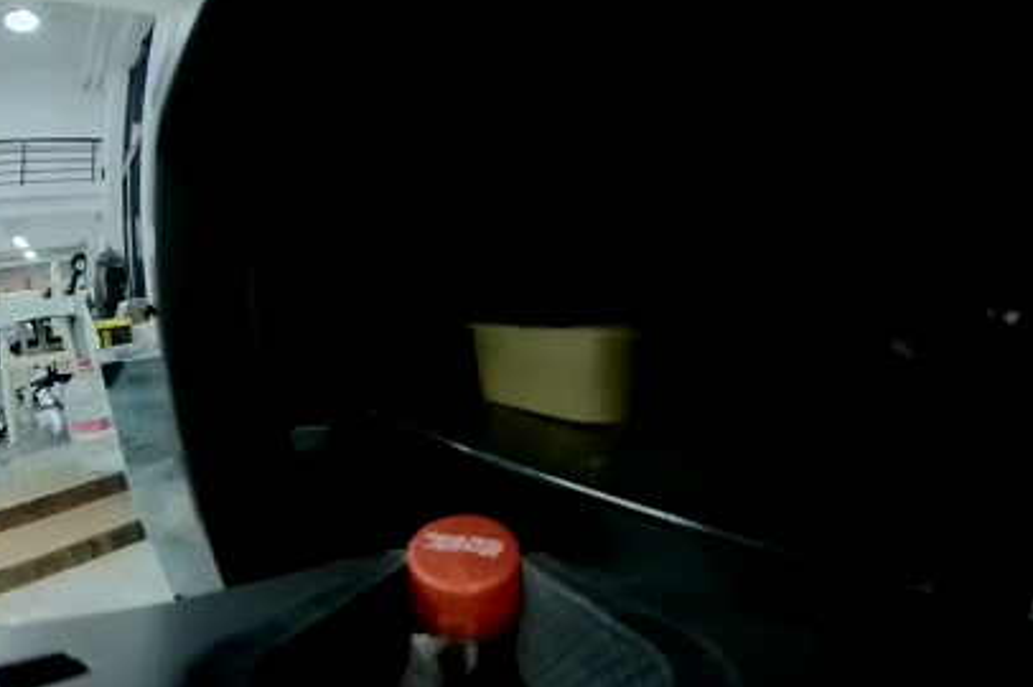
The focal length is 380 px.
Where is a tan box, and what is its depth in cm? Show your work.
Pixel: (558, 372)
Endpoints: (551, 418), (553, 328)
Span in the image = sqrt((553 - 551)^2 + (418 - 328)^2) = 90 px
Physical span ≈ 4.6 cm
Distance from the camera = focal length * physical span / span in the image = 380 * 4.6 / 90 = 19.4 cm
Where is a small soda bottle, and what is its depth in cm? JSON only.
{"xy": [466, 594], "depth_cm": 9.0}
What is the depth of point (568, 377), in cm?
17.9
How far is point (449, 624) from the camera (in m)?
0.089
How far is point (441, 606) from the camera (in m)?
0.090
